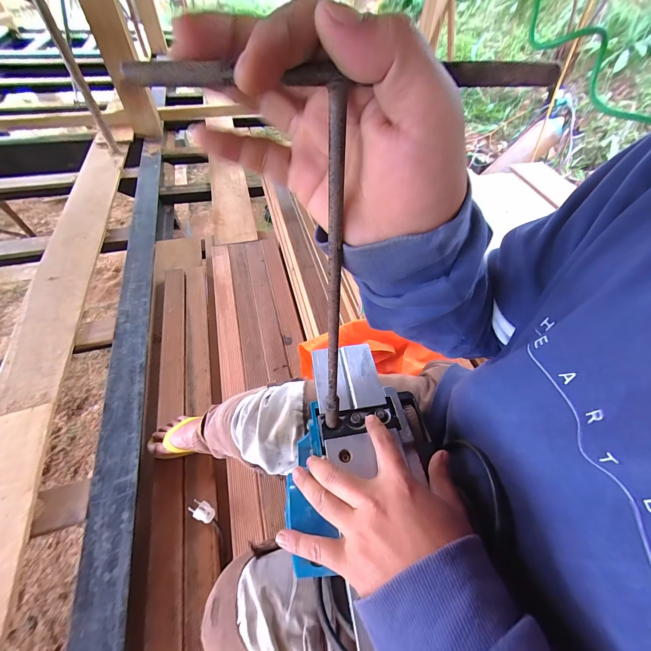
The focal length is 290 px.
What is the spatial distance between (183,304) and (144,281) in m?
0.16

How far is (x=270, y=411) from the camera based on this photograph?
393mm

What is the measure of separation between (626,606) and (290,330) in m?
0.93

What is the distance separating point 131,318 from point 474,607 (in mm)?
1110

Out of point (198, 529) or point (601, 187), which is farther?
point (198, 529)

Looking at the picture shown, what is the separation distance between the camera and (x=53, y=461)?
1.51m

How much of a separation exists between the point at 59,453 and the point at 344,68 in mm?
2137

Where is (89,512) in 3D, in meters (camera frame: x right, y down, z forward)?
(-0.528, 0.417, 0.658)

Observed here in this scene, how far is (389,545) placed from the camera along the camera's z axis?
20.2 centimetres

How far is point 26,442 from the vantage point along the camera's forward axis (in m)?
0.70

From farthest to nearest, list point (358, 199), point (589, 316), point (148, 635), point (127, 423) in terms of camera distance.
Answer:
point (127, 423) > point (148, 635) > point (589, 316) > point (358, 199)

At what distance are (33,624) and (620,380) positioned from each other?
6.637 ft

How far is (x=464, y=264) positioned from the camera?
0.568 feet

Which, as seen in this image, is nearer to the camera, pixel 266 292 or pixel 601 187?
pixel 601 187

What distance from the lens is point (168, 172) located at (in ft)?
6.29

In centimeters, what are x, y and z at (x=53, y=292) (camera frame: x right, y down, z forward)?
(-93.2, -11.2, 100.7)

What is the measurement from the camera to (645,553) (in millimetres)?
154

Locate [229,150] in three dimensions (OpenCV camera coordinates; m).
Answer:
(-0.053, -0.096, 0.162)

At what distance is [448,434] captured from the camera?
334 millimetres

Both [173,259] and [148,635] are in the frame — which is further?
[173,259]

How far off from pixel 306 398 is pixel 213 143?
32.3 cm

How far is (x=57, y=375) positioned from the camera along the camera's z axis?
2.720ft

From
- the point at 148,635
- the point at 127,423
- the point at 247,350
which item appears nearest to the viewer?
the point at 148,635
